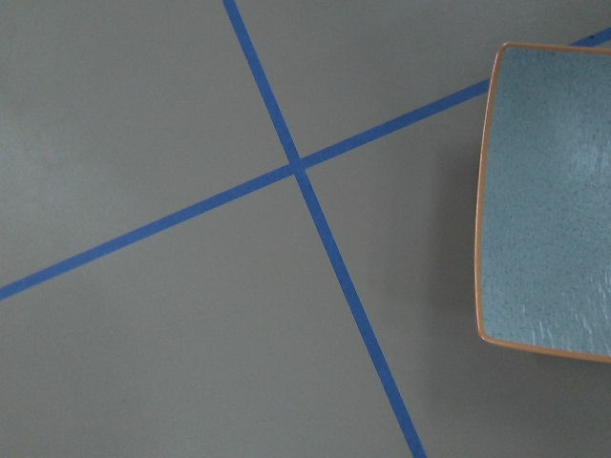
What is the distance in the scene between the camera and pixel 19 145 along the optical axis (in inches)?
15.64

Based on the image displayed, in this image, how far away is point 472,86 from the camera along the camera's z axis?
0.371 meters

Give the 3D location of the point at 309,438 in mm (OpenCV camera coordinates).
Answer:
(3, 165, 352)

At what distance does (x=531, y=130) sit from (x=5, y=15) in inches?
18.50

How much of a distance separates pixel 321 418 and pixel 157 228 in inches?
8.18

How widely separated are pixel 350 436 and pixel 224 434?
101 millimetres

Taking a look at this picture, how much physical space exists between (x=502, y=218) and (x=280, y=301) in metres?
0.180

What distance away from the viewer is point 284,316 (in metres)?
0.363

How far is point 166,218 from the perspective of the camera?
380mm

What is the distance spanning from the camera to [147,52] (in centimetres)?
39.6

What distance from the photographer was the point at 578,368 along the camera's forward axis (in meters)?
0.341

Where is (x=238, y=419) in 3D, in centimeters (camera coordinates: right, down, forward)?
(-5.4, 15.2, 35.8)

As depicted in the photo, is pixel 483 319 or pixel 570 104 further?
pixel 570 104

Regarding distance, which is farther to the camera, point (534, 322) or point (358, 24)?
point (358, 24)

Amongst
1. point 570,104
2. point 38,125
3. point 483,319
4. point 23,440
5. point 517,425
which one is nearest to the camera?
point 483,319

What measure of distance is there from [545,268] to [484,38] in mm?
203

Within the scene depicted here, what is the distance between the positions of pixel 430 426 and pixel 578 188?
20.9 centimetres

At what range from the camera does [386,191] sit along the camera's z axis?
36.7cm

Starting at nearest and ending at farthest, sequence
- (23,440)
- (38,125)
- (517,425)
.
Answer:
(517,425) → (23,440) → (38,125)

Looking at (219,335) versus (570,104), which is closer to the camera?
(570,104)

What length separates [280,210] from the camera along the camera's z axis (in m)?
0.373

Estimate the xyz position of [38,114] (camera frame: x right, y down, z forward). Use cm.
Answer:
(-24.1, -10.6, 39.9)

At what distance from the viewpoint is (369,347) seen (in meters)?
0.356
